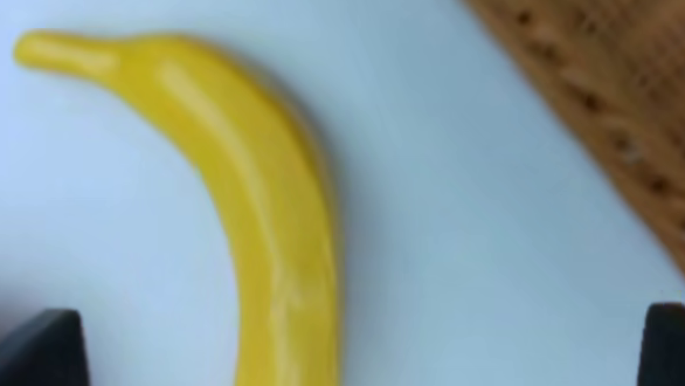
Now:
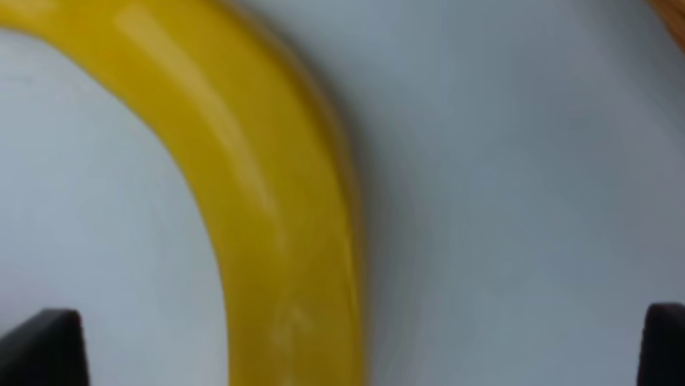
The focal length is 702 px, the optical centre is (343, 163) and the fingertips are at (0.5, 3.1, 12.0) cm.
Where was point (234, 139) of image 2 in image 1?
[247, 165]
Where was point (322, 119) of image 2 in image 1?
[310, 151]
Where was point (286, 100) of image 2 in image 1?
[285, 137]
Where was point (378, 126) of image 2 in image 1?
[354, 155]
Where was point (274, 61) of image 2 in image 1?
[276, 109]
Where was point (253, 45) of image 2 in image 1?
[260, 97]
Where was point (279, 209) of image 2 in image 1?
[279, 215]
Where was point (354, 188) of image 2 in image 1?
[334, 201]
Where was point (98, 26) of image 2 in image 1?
[147, 80]
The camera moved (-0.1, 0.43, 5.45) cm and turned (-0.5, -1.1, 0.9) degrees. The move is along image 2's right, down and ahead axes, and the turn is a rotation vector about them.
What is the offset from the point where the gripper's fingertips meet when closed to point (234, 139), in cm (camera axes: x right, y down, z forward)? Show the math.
Same point in image 1: (247, 165)
Lens distortion: small
Corrected for the turn = (247, 165) rotated by (0.5, 1.1, -0.9) degrees = (261, 160)
Disparity in x = 261 − 234 = 27 px
Pixels from centre = 261 − 343 = -82 px
Depth = (focal length × move right − pixels from centre × move ahead) ÷ disparity = (702 × (-0.1) − (-82) × 5.45) ÷ 27 = (-70.2 − (-446.9)) ÷ 27 = 376.7 ÷ 27 = 14.0 cm
Right of the camera = (x − centre x) × depth ÷ focal length = (234 − 343) × 14.0 ÷ 702 = -2.2 cm
Down from the camera = (y − centre y) × depth ÷ focal length = (139 − 163) × 14.0 ÷ 702 = -0.5 cm
Offset = (right, down, depth) − fingertips = (-2.2, -0.5, 14.0) − (0.5, 3.1, 12.0) = (-2.7, -3.6, 2.0) cm
Between the fingers? no
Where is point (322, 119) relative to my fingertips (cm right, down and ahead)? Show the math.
Same point in image 1: (310, 151)
Lens distortion: small
Corrected for the turn = (310, 151) rotated by (0.5, 1.1, -0.9) degrees = (323, 145)
Disparity in y = 145 − 119 = 26 px
Pixels from centre = 145 − 163 = -18 px
Depth = (focal length × move down − pixels from centre × move ahead) ÷ disparity = (702 × 0.43 − (-18) × 5.45) ÷ 26 = (301.86 − (-98.1)) ÷ 26 = 399.96 ÷ 26 = 15.4 cm
Right of the camera = (x − centre x) × depth ÷ focal length = (322 − 343) × 15.4 ÷ 702 = -0.5 cm
Down from the camera = (y − centre y) × depth ÷ focal length = (119 − 163) × 15.4 ÷ 702 = -1.0 cm
Offset = (right, down, depth) − fingertips = (-0.5, -1.0, 15.4) − (0.5, 3.1, 12.0) = (-1.0, -4.1, 3.4) cm
Between the fingers? no
